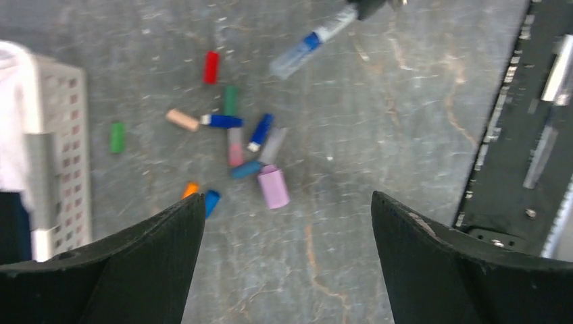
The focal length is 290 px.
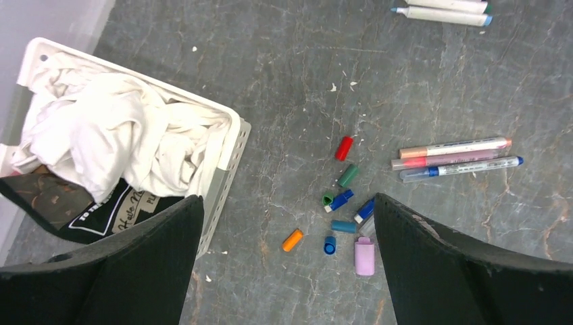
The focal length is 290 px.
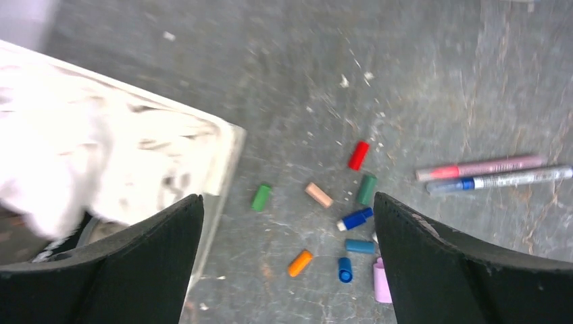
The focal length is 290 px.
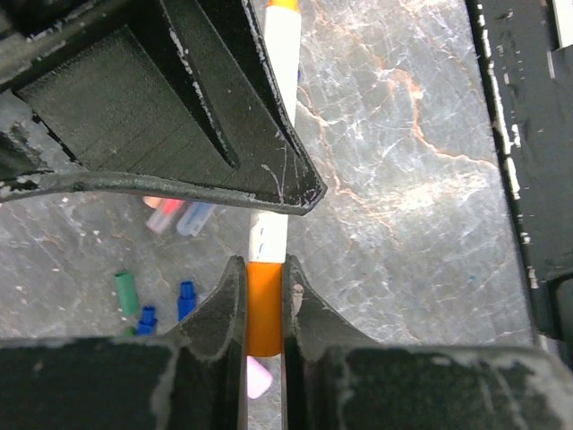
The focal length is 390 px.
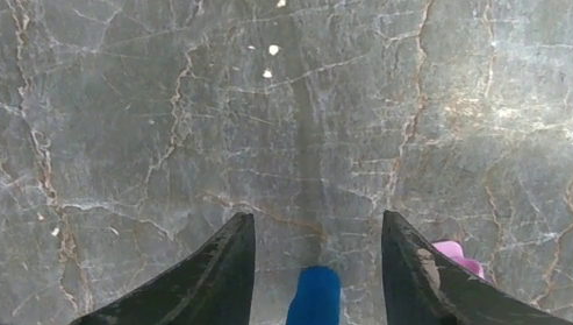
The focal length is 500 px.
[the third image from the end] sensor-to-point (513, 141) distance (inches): 11.3
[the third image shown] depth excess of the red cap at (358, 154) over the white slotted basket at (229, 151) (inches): 2.3
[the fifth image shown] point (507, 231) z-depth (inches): 6.1
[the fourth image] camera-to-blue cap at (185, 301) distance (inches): 10.7
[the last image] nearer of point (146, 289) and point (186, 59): point (146, 289)
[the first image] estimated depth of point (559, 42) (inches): 12.1
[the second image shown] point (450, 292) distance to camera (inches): 3.0
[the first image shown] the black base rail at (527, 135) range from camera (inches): 12.8
